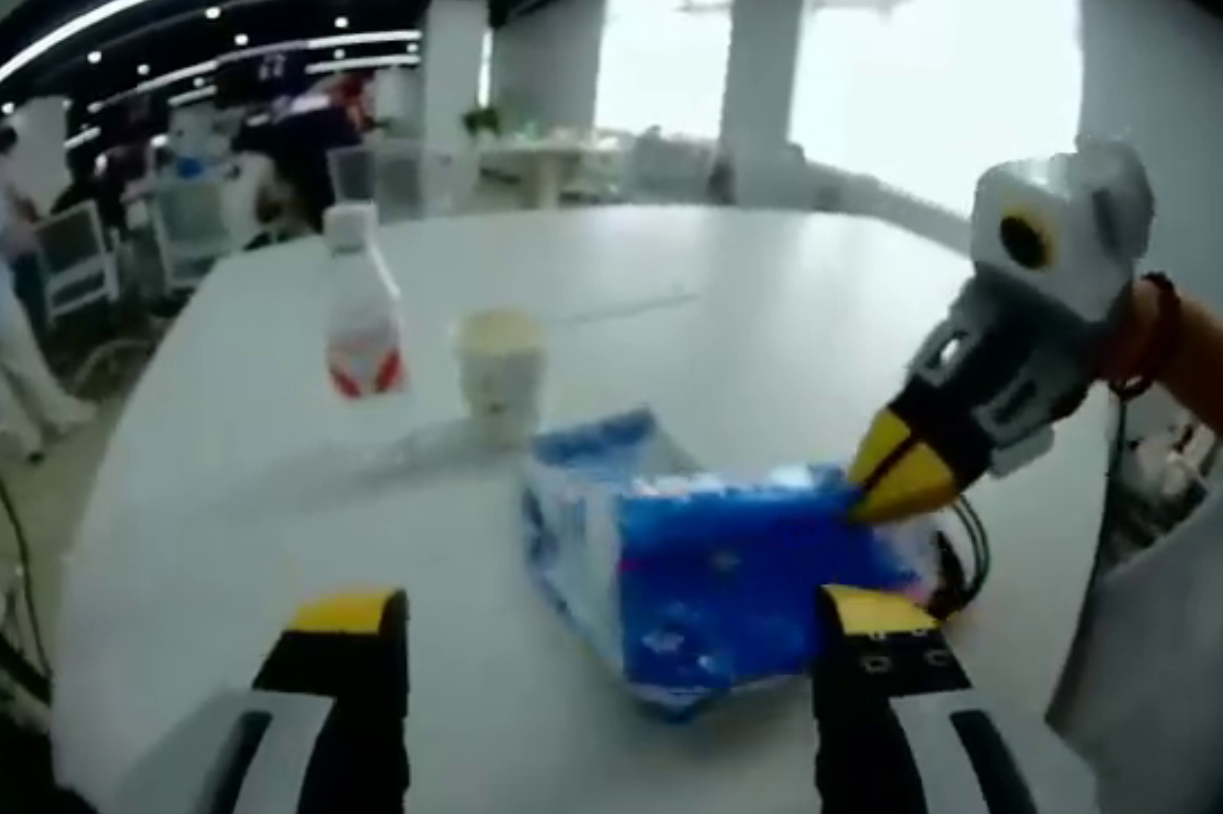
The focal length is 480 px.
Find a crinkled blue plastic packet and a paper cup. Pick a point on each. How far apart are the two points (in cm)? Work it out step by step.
Crinkled blue plastic packet: pixel (689, 572), depth ≈ 14.9 cm
Paper cup: pixel (500, 342), depth ≈ 31.5 cm
Offset in the image plane ≈ 13.5 cm
Depth offset = 31.5 - 14.9 = 16.6 cm
Distance = √(offset in the image plane² + depth offset²) = √(13.5² + 16.6²) = 21.4 cm
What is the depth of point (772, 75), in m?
2.398
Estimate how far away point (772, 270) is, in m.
0.776
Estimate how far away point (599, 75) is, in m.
3.775
